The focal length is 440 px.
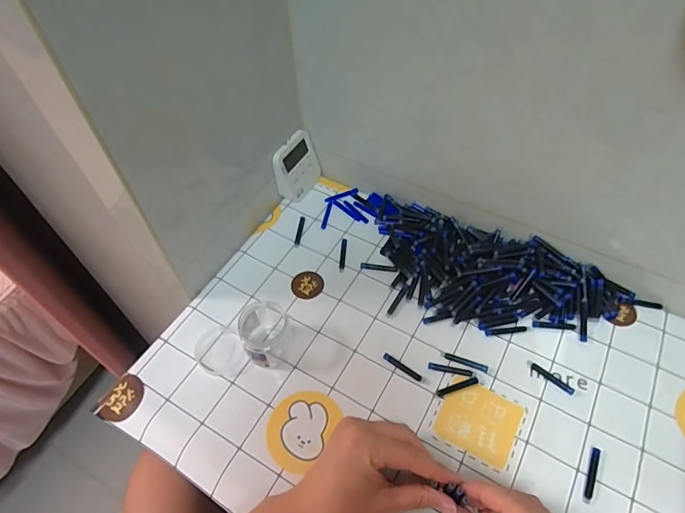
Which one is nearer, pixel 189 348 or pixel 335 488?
pixel 335 488

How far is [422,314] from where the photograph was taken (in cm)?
52.4

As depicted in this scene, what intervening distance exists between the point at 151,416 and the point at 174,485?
0.19 metres

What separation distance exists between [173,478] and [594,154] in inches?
25.17

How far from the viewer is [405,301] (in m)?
0.54

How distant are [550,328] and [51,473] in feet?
4.00

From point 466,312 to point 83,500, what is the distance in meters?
1.08

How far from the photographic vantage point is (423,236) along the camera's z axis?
577 millimetres

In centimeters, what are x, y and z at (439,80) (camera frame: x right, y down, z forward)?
(10.8, -19.6, 49.4)

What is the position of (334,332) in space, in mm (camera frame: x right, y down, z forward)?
(-9, 88, 511)

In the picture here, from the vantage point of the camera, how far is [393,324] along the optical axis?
0.52 m

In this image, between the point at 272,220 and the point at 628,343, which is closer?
the point at 628,343

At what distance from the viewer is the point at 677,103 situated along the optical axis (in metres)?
0.37

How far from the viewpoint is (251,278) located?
556mm

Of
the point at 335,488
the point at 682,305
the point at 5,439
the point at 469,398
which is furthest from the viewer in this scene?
the point at 5,439

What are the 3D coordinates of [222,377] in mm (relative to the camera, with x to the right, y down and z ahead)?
(-130, 131, 479)

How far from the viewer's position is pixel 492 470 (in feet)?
1.39

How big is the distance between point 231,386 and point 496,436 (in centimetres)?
27.6

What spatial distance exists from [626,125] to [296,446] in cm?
43.5

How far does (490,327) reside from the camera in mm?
513

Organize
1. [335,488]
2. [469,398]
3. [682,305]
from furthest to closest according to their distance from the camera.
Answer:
[682,305] > [469,398] > [335,488]

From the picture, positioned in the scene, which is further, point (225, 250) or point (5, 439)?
point (5, 439)

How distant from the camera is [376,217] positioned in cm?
61.7
